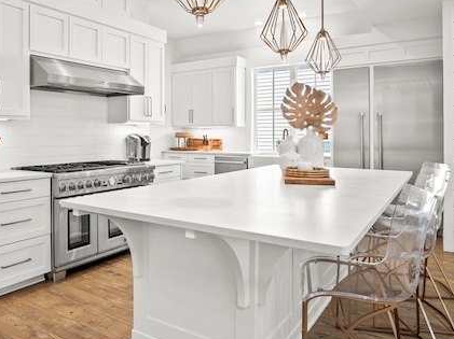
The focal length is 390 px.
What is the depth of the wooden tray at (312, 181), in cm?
254.7
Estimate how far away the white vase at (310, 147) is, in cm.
277.9
